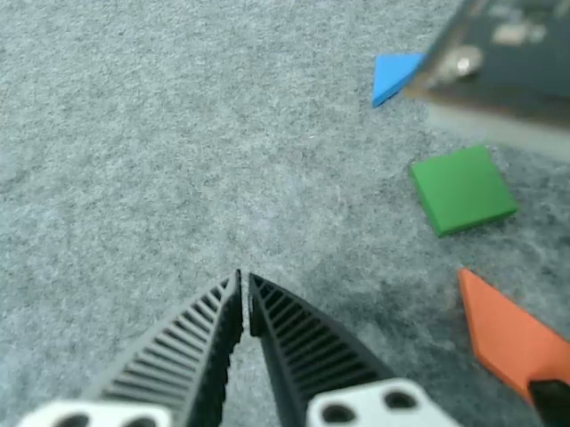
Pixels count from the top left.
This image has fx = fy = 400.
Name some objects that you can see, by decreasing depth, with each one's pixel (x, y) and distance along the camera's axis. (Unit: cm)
blue triangle block: [393, 72]; 22.8 cm
green square block: [461, 189]; 18.3 cm
orange block: [516, 347]; 14.9 cm

